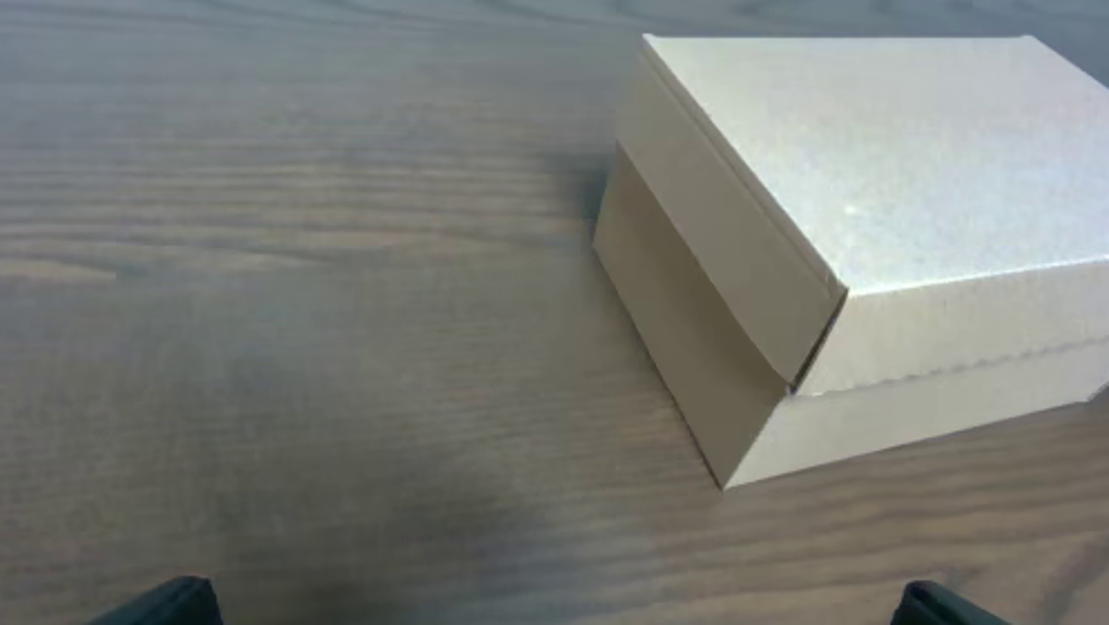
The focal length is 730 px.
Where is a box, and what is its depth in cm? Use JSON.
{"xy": [913, 235], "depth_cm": 20.0}
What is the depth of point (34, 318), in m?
0.26
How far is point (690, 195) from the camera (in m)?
0.24
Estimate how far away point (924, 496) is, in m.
0.27
